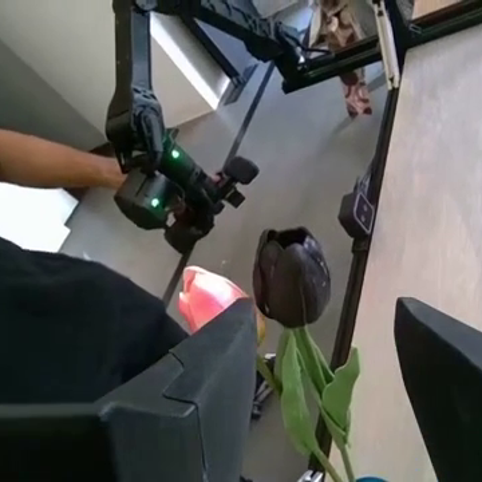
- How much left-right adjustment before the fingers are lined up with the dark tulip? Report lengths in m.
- left: 0.013 metres
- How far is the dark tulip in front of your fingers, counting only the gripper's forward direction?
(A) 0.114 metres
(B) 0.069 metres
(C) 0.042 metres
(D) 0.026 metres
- B
